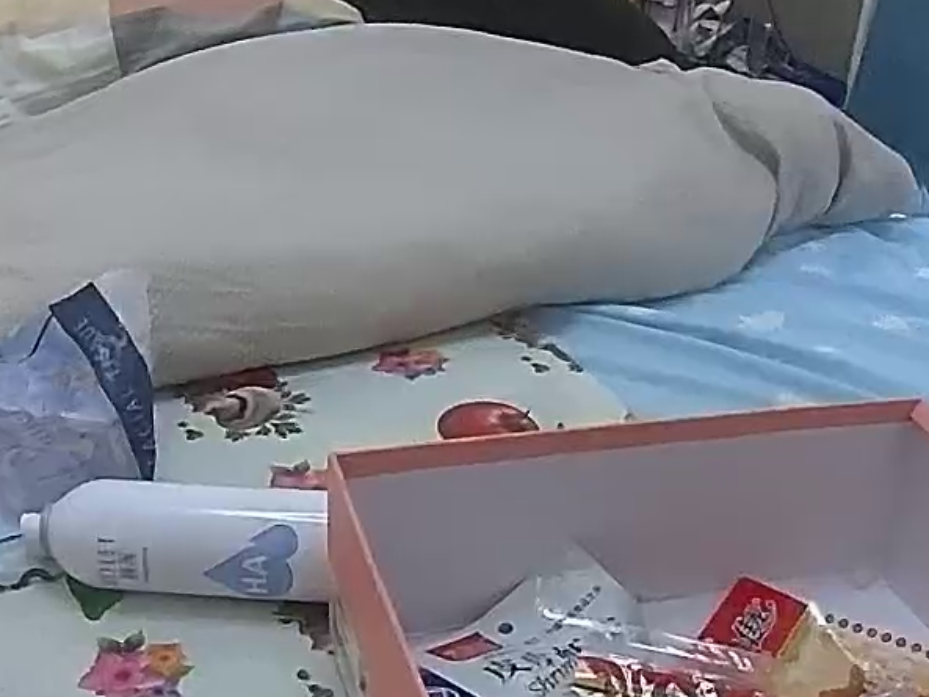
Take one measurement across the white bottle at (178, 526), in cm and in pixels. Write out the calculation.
True size: about 5.8 cm
Endpoints: (175, 596), (180, 484)
Size in pixels = sqrt((180 - 175)^2 + (596 - 484)^2) = 112 px
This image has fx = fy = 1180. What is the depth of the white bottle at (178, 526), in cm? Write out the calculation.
Depth = focal length * true size / size in pixels = 1180 * 5.8 / 112 = 61.1 cm
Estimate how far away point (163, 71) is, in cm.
100.5
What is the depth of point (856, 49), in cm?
202.0
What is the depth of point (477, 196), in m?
0.899
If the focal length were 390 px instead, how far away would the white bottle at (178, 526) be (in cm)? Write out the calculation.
Depth = focal length * true size / size in pixels = 390 * 5.8 / 112 = 20.2 cm
